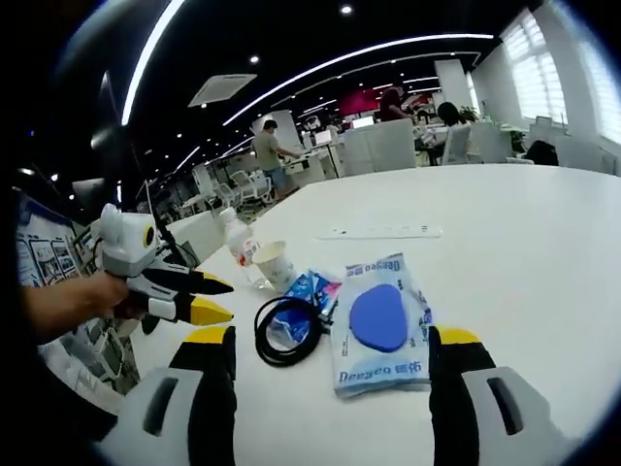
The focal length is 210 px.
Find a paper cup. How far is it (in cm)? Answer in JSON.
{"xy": [270, 259], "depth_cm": 34.6}
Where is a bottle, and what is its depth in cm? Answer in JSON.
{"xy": [240, 242], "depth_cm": 38.2}
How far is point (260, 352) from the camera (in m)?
0.271
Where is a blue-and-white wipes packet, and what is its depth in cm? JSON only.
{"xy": [363, 369], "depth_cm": 20.3}
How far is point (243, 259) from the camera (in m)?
0.391
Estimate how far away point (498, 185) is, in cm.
51.5
